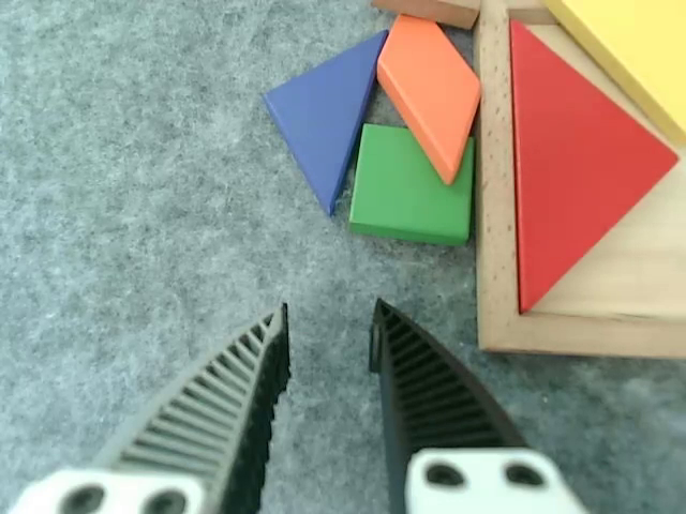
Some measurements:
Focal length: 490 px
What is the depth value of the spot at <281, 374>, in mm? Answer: 117 millimetres
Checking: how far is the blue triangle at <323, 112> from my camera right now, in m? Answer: 0.150 metres
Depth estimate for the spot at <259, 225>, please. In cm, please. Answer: 15.0 centimetres
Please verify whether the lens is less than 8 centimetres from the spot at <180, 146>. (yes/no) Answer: no
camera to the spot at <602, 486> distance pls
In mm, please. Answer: 130 millimetres
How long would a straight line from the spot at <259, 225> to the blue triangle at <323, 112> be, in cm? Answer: 4.0 centimetres
